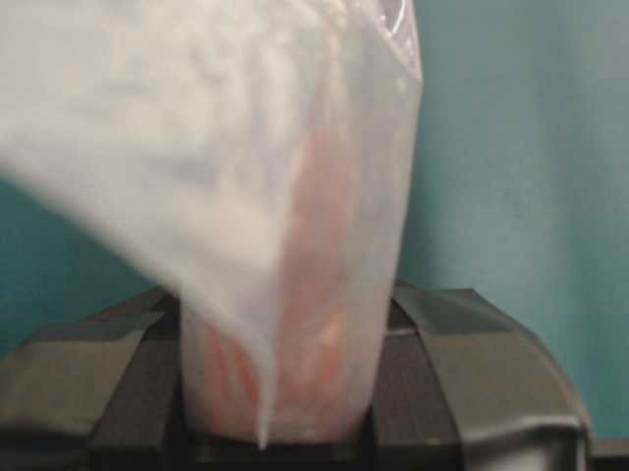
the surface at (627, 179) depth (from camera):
15.6 centimeters.
